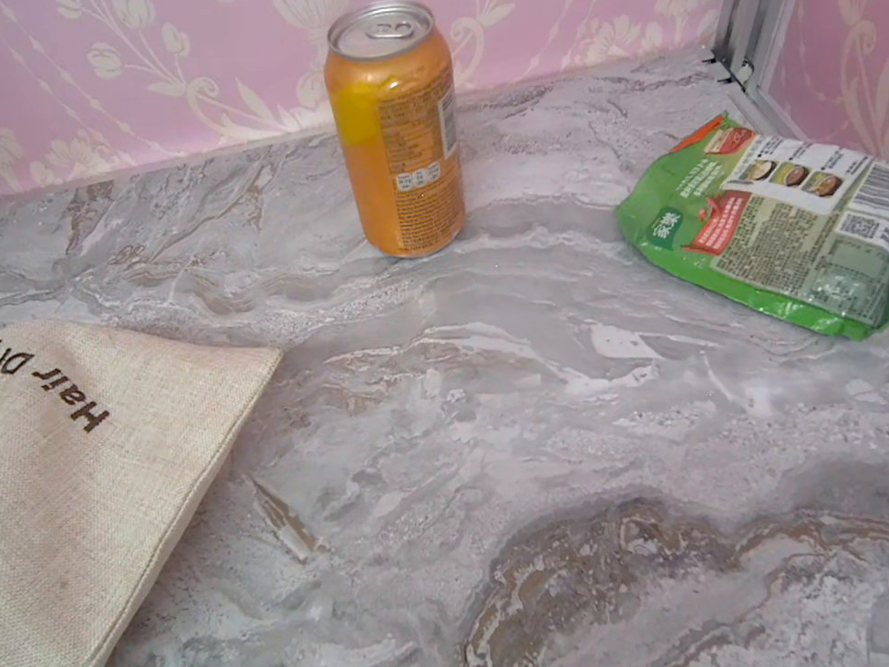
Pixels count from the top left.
the orange can est. width: 60mm
depth reading for the green packet: 324mm
